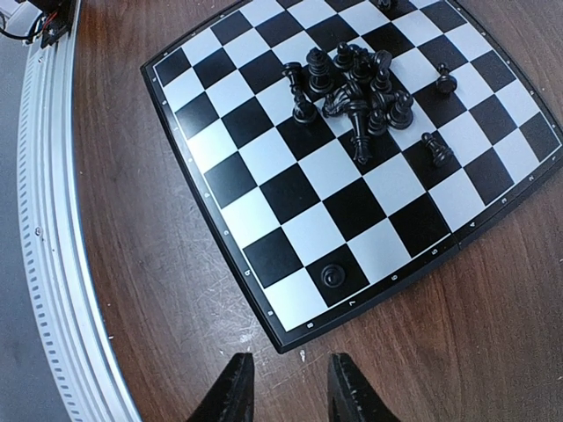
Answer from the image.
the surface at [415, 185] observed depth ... 18 cm.
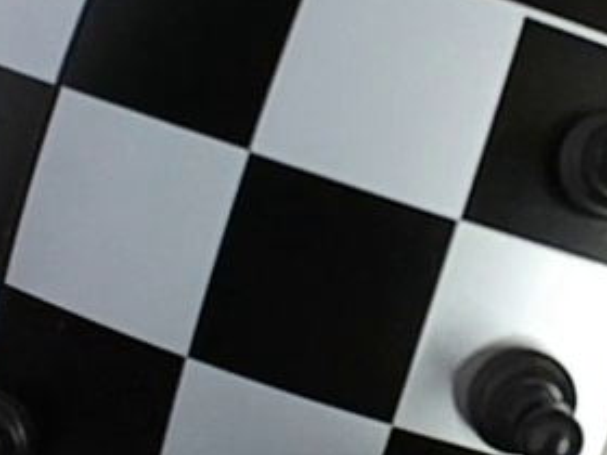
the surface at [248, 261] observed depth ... 11 cm.
